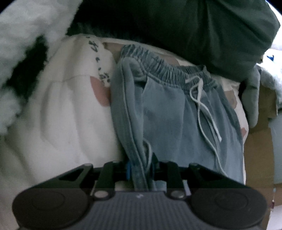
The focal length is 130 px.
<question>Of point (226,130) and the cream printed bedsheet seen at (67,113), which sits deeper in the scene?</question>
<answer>point (226,130)</answer>
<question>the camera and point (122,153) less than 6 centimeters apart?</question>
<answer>no</answer>
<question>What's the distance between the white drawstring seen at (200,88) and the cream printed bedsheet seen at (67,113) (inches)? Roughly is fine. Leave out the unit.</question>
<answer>10</answer>
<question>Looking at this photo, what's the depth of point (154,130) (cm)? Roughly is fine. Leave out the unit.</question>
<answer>17</answer>
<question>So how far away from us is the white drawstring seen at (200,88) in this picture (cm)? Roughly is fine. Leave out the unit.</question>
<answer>25</answer>
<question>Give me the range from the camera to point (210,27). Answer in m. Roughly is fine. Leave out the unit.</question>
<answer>0.21</answer>
